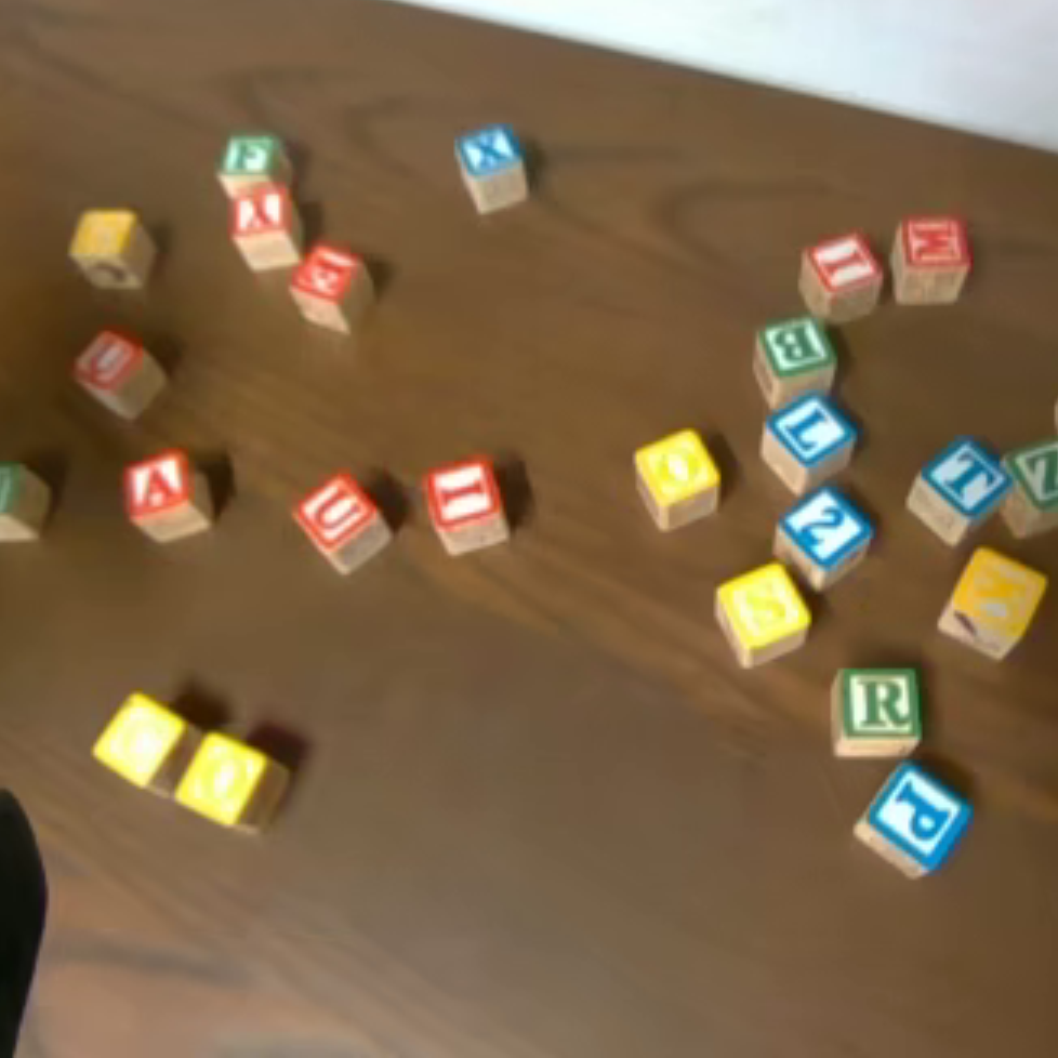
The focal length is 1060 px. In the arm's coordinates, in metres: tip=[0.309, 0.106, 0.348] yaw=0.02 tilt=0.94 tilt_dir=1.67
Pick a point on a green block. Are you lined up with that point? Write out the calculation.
Green block: pixel (793, 342)
Where the gripper would land, going straight down: (652, 1010)
Error right in the picture: about 0.078 m
Error up in the picture: about 0.280 m
Picture right, in the arm's axes = (cos(yaw), sin(yaw)) = (cos(0.02), sin(0.02)) = (1.000, 0.020)
Picture up, in the arm's axes = (-sin(yaw), cos(yaw)) = (-0.020, 1.000)
Move = error right * picture right + error up * picture up = 0.078 * (1.000, 0.020) + 0.280 * (-0.020, 1.000) = (0.072, 0.282) m
Target = tip + move = (0.309, 0.106) + (0.072, 0.282) = (0.381, 0.388) m
Length of the move = sqrt(0.072^2 + 0.282^2) = 0.291 m
Lined up (within 0.02 m)? 0.291 >= 0.02, so no
